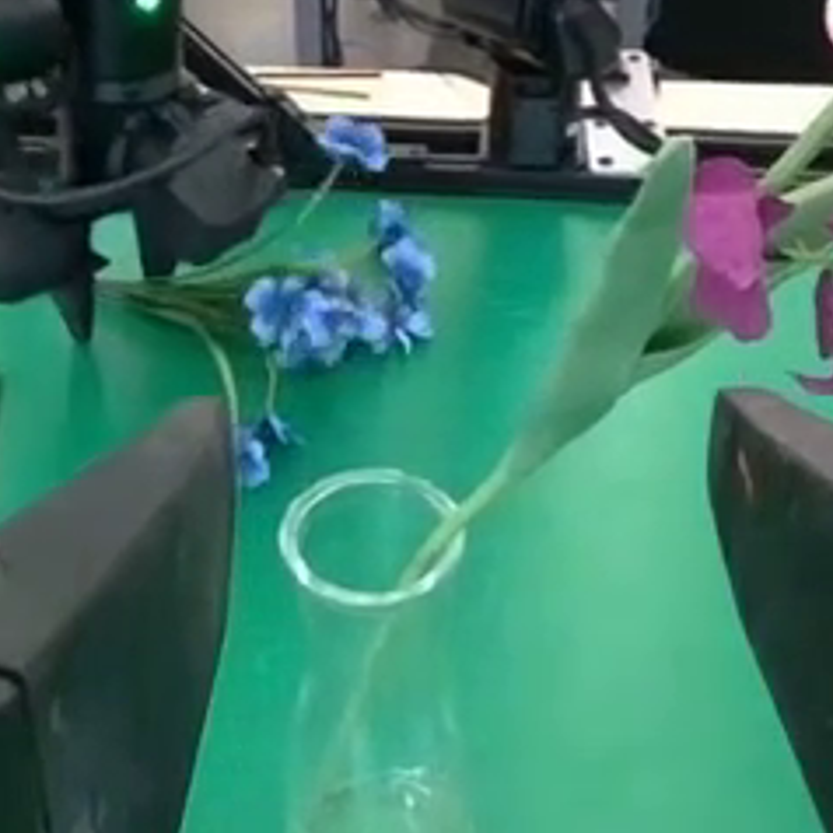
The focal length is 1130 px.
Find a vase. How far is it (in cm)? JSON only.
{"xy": [379, 827], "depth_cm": 34.3}
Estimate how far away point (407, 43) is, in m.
2.564
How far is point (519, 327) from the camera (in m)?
0.596
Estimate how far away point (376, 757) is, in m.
0.322
